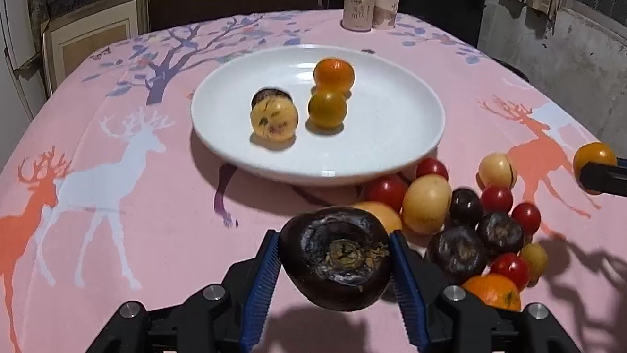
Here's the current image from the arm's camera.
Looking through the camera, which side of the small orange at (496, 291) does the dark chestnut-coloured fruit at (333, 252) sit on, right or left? left
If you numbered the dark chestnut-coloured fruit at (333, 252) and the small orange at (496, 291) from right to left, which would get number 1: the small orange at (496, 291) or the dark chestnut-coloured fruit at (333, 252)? the small orange
